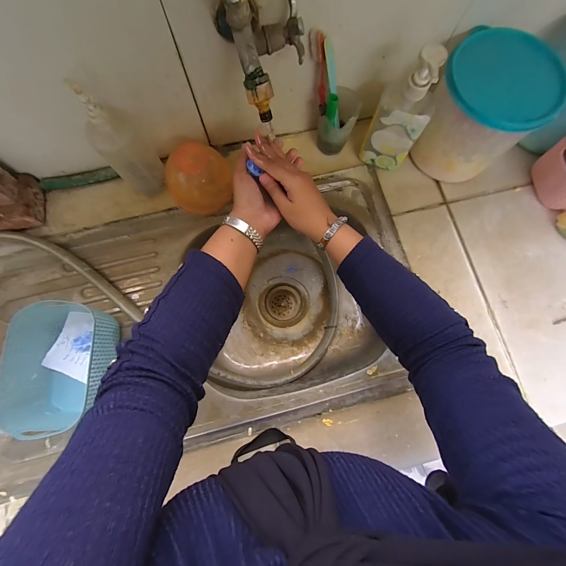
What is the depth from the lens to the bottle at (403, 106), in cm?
44.0
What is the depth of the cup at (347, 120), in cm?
48.7
